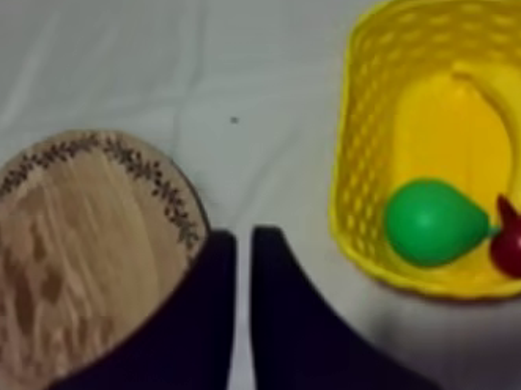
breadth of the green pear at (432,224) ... 6.4 cm
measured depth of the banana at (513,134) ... 44.8 cm
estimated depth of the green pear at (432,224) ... 40.0 cm
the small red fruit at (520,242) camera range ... 38.9 cm
